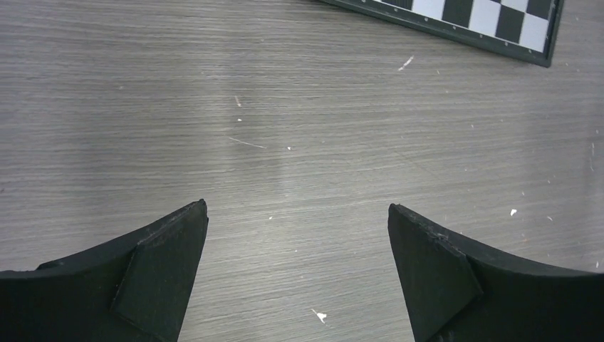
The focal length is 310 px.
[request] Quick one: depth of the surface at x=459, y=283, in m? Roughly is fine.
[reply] approximately 0.08 metres
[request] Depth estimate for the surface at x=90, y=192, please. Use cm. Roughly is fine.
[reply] approximately 27 centimetres
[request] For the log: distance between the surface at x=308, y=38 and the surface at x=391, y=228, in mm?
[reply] approximately 228 millimetres
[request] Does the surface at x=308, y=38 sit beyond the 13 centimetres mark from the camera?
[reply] yes
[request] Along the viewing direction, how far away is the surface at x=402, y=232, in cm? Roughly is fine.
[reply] approximately 13 centimetres
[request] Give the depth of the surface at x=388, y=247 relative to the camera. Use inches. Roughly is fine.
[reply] approximately 14 inches
